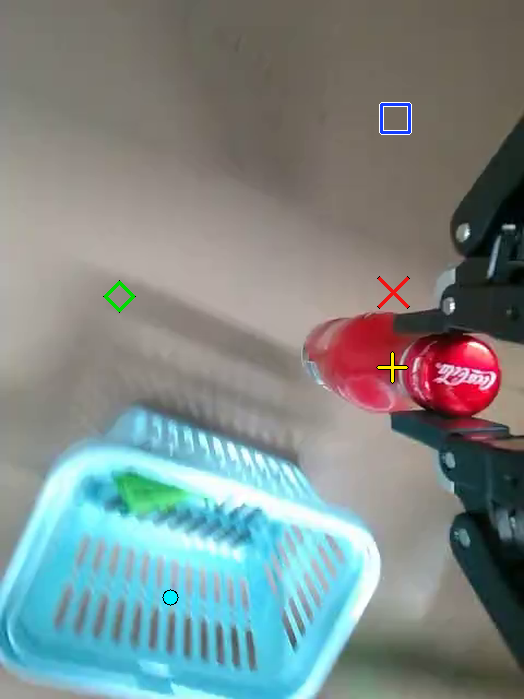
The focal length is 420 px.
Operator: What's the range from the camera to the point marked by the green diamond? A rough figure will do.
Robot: Looks like 19 in.
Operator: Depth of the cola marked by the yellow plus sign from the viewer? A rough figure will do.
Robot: That's 6 in.
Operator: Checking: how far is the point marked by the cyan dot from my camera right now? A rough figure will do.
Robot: Approximately 19 in.
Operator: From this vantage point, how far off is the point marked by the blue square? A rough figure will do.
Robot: 19 in from the camera.
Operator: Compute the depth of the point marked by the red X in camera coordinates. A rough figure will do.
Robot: Around 21 in.
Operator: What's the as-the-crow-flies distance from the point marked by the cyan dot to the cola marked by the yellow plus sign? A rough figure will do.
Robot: That's roughly 18 in.
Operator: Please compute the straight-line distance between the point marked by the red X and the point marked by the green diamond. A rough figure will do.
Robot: approx 13 in
